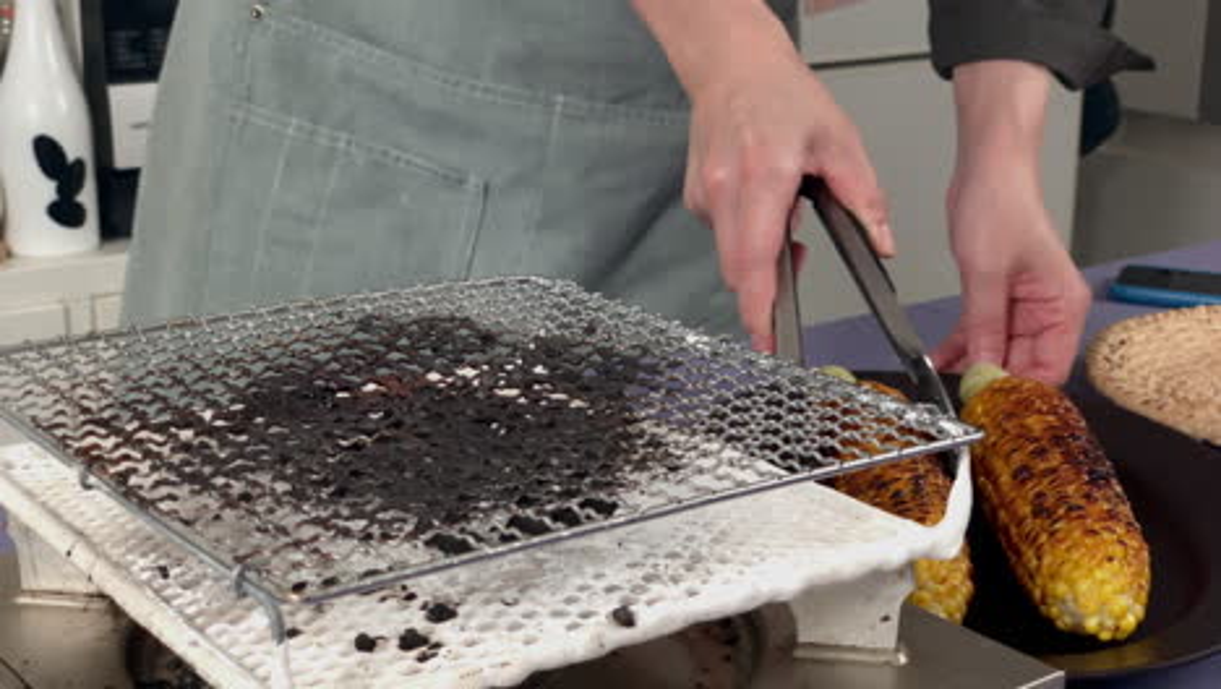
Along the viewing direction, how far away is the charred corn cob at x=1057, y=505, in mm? The depth is 960 millimeters.
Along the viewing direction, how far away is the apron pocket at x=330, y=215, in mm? The depth is 1349 millimeters.
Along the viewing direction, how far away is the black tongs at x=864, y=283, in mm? The depth is 935 millimeters.
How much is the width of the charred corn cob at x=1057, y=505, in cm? Something like 5.5 centimeters.
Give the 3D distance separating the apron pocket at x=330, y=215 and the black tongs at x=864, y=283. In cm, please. Approximately 49.6 centimeters.
